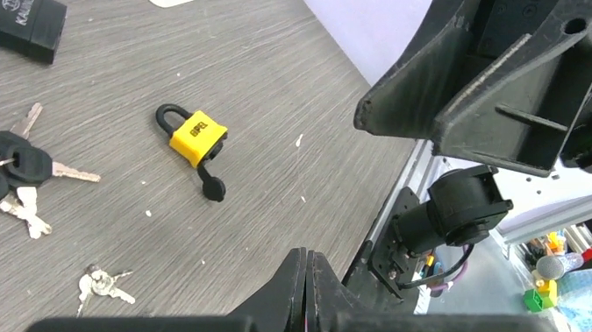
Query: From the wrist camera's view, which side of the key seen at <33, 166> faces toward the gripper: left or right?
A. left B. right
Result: B. right
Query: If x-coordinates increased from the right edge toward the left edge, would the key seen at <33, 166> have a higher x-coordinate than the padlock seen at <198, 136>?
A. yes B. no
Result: A. yes
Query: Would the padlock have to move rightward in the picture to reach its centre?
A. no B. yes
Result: B. yes
